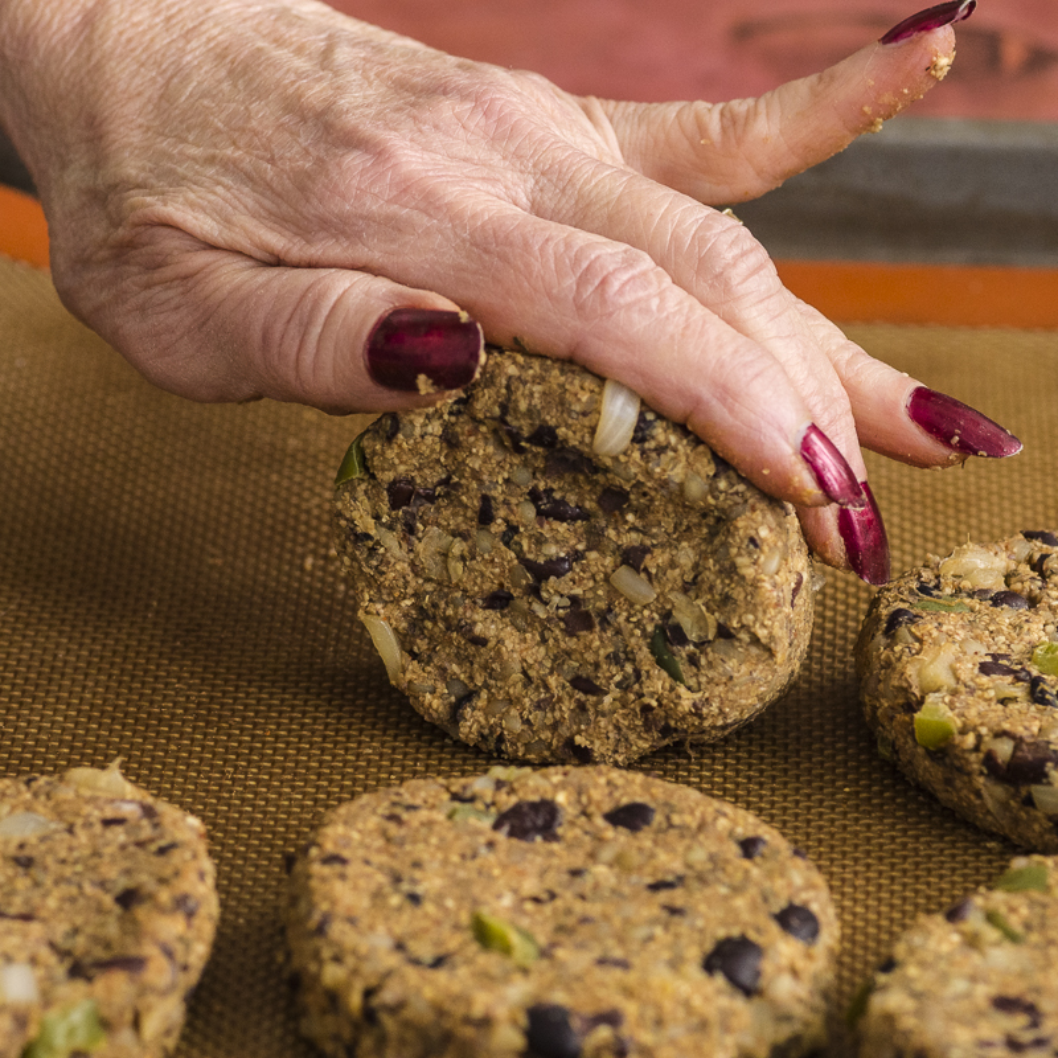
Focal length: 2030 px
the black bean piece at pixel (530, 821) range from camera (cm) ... 28.8
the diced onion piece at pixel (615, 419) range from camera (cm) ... 30.2
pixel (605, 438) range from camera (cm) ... 30.3
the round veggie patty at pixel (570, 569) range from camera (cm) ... 31.9
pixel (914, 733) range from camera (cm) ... 31.3
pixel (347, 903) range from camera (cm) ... 26.9
